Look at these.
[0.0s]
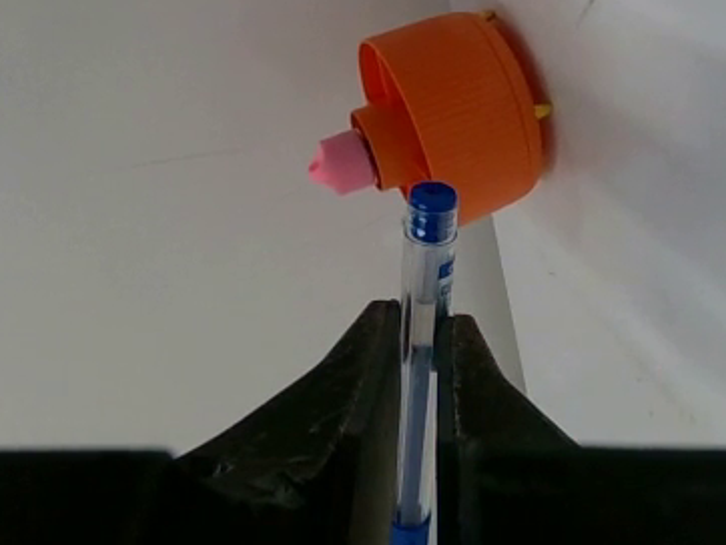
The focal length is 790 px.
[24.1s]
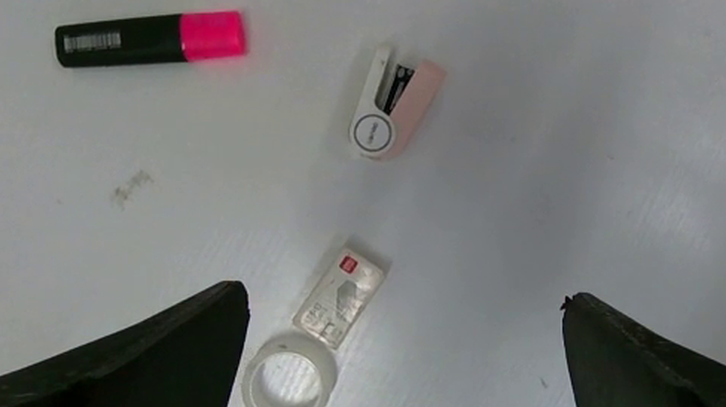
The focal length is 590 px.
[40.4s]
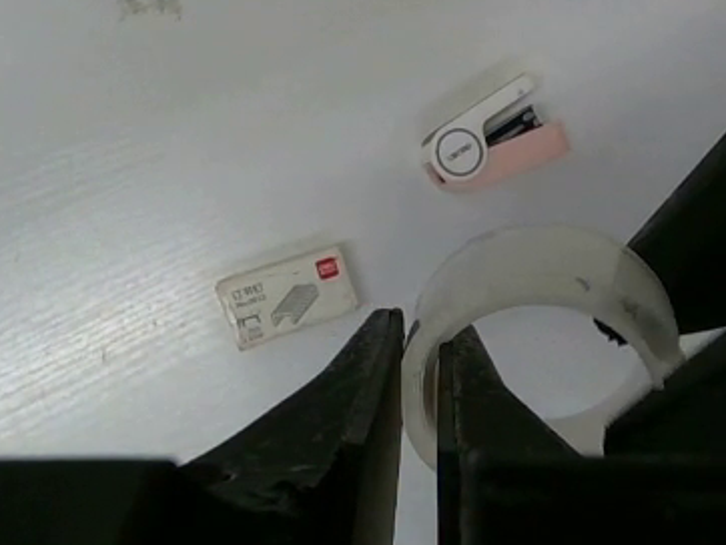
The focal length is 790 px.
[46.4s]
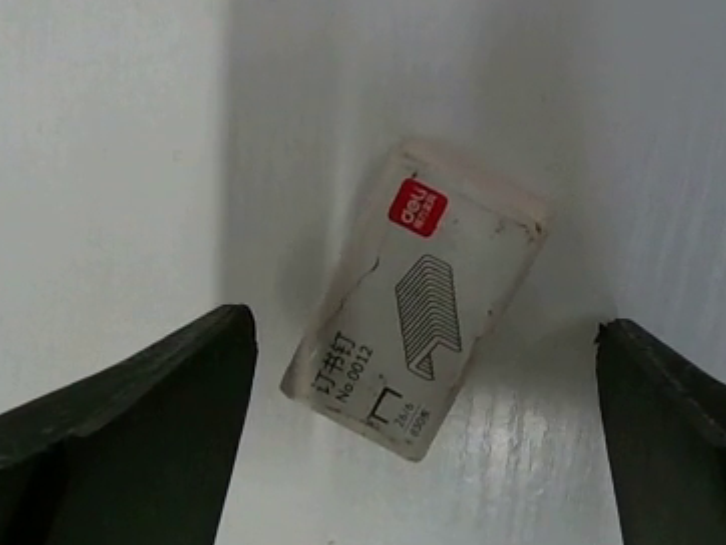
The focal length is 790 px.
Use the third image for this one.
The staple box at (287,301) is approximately 30 millimetres in width.
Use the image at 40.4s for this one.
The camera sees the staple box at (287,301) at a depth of 336 millimetres.
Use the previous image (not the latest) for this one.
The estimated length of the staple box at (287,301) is 53 millimetres.
